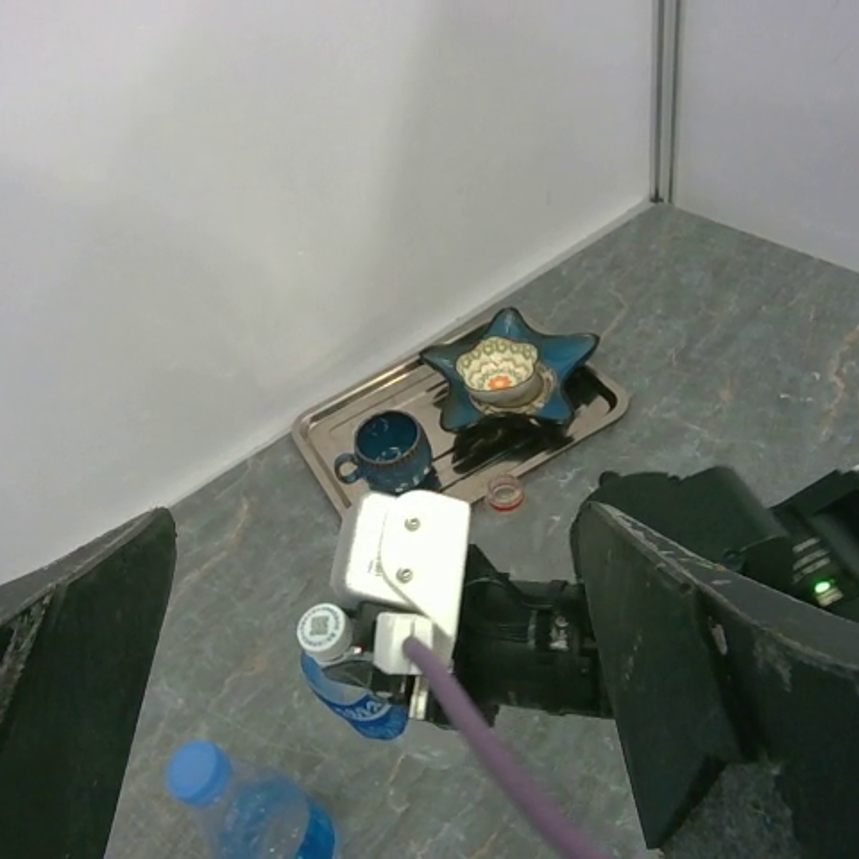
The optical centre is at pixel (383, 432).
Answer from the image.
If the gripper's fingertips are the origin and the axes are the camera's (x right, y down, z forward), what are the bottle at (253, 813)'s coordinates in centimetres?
-7.7, 21.0, 26.8
